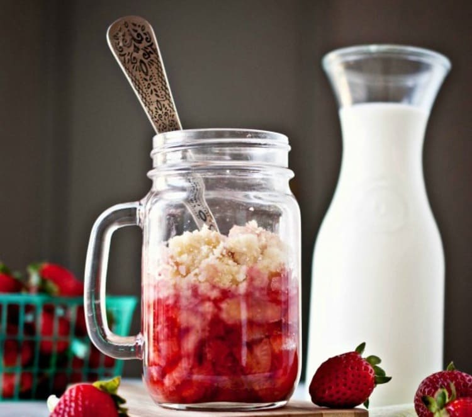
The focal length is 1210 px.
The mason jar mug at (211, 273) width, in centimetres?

10.4cm

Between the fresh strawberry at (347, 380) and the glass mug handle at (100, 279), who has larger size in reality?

the glass mug handle

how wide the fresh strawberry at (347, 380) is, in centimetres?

2.6cm

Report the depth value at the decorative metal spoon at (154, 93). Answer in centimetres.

60.7cm

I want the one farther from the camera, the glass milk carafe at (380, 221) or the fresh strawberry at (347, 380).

the glass milk carafe

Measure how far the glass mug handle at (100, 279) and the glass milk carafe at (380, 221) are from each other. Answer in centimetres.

20.3cm

